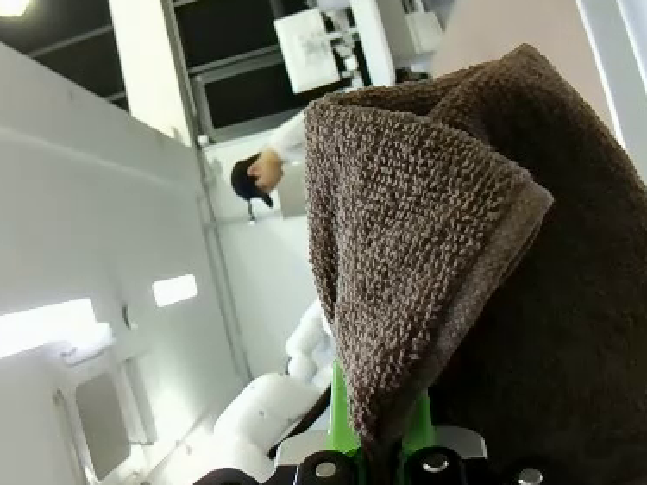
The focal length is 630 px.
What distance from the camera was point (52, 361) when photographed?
2821 mm

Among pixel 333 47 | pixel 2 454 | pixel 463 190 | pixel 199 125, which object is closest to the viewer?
pixel 463 190

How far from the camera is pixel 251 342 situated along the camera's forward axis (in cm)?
573.7

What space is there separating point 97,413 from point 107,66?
381.1 cm

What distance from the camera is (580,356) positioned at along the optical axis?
0.447ft

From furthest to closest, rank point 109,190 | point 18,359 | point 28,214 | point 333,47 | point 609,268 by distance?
1. point 333,47
2. point 109,190
3. point 28,214
4. point 18,359
5. point 609,268

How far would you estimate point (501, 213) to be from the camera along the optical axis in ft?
0.36

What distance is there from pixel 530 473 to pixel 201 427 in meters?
4.67

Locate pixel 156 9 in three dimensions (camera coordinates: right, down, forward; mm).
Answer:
(-1614, -2289, 5737)

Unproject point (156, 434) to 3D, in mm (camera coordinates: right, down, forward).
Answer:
(-1020, 1206, 3713)

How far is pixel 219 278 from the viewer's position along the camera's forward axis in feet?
18.64

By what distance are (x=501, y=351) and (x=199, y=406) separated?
4654 millimetres

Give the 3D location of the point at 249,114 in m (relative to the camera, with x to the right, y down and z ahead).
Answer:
(-0.700, -1.223, 5.919)

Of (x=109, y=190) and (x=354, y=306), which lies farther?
(x=109, y=190)

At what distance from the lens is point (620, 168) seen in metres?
0.14

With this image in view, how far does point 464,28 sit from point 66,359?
2.74 metres

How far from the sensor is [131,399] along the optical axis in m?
3.54

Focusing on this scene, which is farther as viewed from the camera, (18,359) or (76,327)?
(76,327)

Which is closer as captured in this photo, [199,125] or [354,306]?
[354,306]

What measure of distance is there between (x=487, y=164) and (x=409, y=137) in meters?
0.02

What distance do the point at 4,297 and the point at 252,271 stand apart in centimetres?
329.1

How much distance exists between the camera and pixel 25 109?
3.11 m

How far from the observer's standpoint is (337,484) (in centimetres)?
10.0
